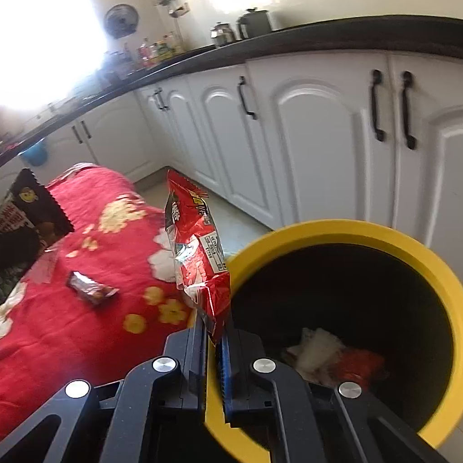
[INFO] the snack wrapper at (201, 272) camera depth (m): 0.116
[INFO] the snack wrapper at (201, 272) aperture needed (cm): 2.3
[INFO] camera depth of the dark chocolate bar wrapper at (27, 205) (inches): 5.2
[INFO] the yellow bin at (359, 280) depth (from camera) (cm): 30.2
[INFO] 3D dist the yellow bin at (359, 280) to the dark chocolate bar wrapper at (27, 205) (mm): 338
